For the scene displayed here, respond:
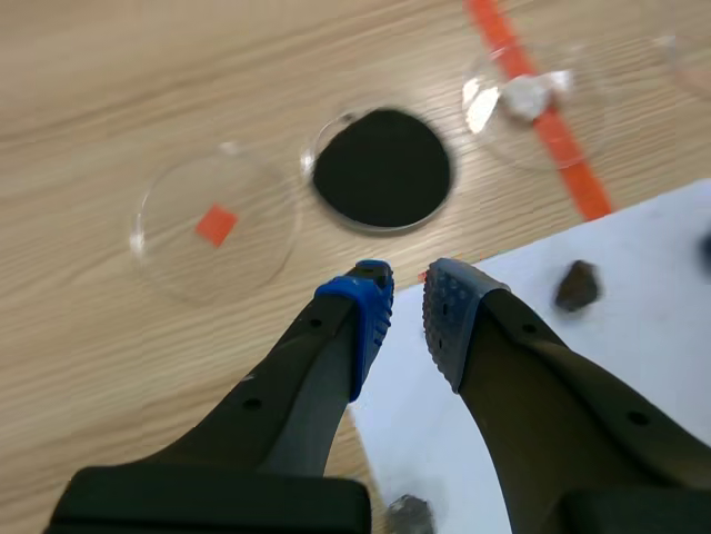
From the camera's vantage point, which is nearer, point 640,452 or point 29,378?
point 640,452

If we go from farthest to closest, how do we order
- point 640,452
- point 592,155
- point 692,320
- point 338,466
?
point 592,155 → point 692,320 → point 338,466 → point 640,452

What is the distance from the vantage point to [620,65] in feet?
0.88

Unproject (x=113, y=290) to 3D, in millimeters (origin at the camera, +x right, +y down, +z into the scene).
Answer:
(-127, 8, 225)

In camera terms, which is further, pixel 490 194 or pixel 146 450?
pixel 490 194

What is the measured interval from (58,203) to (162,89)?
8.8 cm

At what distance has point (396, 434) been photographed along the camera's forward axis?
21.1 cm

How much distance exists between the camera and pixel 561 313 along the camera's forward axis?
8.90 inches

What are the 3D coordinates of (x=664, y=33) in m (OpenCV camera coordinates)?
(0.194, -0.153, 0.275)

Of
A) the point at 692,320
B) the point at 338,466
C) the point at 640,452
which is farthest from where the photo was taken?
the point at 692,320

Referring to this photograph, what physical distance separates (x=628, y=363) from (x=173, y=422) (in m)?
0.23

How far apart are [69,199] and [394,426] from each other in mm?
212

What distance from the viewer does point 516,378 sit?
10.5 centimetres

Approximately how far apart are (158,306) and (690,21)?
36.7cm

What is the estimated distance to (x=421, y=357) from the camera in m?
0.22

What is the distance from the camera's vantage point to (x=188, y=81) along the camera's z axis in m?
0.26

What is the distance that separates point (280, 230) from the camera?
23.5 cm

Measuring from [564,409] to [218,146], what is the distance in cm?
22.4

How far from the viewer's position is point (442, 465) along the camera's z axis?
20.7cm

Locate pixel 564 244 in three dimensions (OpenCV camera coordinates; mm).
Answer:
(111, -17, 235)

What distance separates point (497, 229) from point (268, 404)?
0.19 metres

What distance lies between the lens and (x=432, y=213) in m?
0.23

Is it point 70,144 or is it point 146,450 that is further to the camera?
point 70,144
